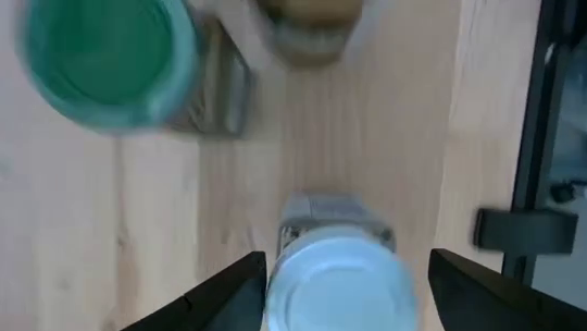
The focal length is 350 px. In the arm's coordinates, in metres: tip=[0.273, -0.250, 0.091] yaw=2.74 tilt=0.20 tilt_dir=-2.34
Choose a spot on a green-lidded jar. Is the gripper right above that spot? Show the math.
Green-lidded jar: at (109, 54)
Going straight down, the gripper lands at: (345, 260)
Offset right in the picture ≈ -0.063 m
Offset up in the picture ≈ 0.059 m
Picture right, in the arm's axes = (cos(yaw), sin(yaw)) = (cos(2.74), sin(2.74)) = (-0.920, 0.391)
Picture up, in the arm's axes = (-sin(yaw), cos(yaw)) = (-0.391, -0.920)
Move = offset right × picture right + offset up × picture up = -0.063 × (-0.920, 0.391) + 0.059 × (-0.391, -0.920) = (0.035, -0.079) m
Target = tip + move = (0.273, -0.250) + (0.035, -0.079) = (0.308, -0.329) m
Length of the move = √(0.035² + (-0.079)²) = 0.086 m
Lined up (within 0.02 m)? 0.086 ≥ 0.02, so no
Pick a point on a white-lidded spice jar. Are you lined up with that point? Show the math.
White-lidded spice jar: at (340, 307)
Going straight down, the gripper lands at: (345, 260)
Offset right in the picture ≈ -0.003 m
Offset up in the picture ≈ -0.010 m
Picture right, in the arm's axes = (cos(yaw), sin(yaw)) = (cos(2.74), sin(2.74)) = (-0.920, 0.391)
Picture up, in the arm's axes = (-sin(yaw), cos(yaw)) = (-0.391, -0.920)
Move = offset right × picture right + offset up × picture up = -0.003 × (-0.920, 0.391) + (-0.010) × (-0.391, -0.920) = (0.007, 0.008) m
Target = tip + move = (0.273, -0.250) + (0.007, 0.008) = (0.280, -0.242) m
Length of the move = √(0.007² + 0.008²) = 0.011 m
Lined up (within 0.02 m)? 0.011 < 0.02, so yes
